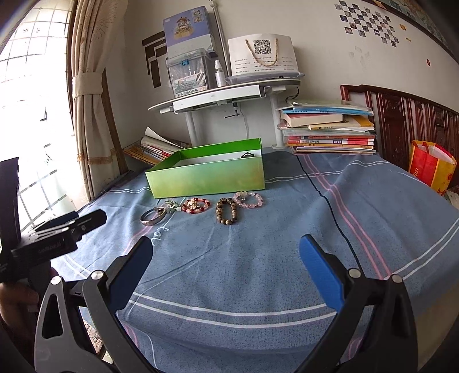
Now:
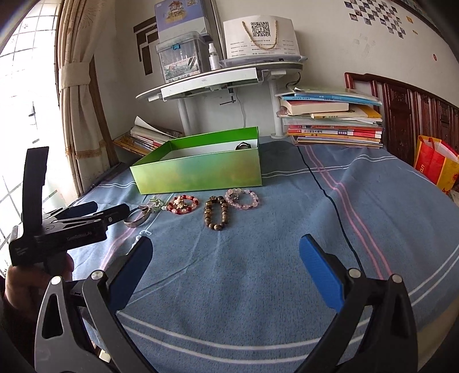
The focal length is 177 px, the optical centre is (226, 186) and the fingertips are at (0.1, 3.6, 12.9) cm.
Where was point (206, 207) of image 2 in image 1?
[217, 207]
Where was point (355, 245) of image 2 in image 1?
[347, 233]
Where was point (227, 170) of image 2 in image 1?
[235, 175]
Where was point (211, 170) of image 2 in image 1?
[220, 175]
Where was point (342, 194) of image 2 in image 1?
[335, 194]
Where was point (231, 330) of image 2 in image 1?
[246, 301]
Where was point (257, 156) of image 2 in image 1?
[261, 164]
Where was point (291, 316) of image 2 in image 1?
[295, 287]
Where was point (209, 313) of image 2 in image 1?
[226, 288]
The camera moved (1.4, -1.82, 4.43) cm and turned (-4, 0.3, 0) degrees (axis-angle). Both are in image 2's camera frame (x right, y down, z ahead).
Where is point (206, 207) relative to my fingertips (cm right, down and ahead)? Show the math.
Match in image 1: (217, 207)
Lens distortion: too large to triangulate
Depth by eye ~ 27.8 cm
Right of the camera = (x - centre x) * depth / focal length = (206 - 226) * 27.8 / 177 = -3.1 cm
Down from the camera = (y - centre y) * depth / focal length = (207 - 186) * 27.8 / 177 = 3.3 cm
From the fingertips = (right, down, depth) - fingertips = (-3.1, 3.3, 27.8) - (0.1, 3.6, 12.9) = (-3.2, -0.3, 14.9) cm
Would closing now pinch that exact spot? no
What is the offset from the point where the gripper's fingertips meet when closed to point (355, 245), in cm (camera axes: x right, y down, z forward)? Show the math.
Match in image 1: (347, 233)
Lens distortion: too large to triangulate
Depth by eye ~ 15.8 cm
Right of the camera ~ 15.1 cm
Down from the camera ~ 6.9 cm
From the fingertips = (right, down, depth) - fingertips = (15.1, 6.9, 15.8) - (0.1, 3.6, 12.9) = (15.0, 3.3, 2.9) cm
Would closing now pinch that exact spot? no
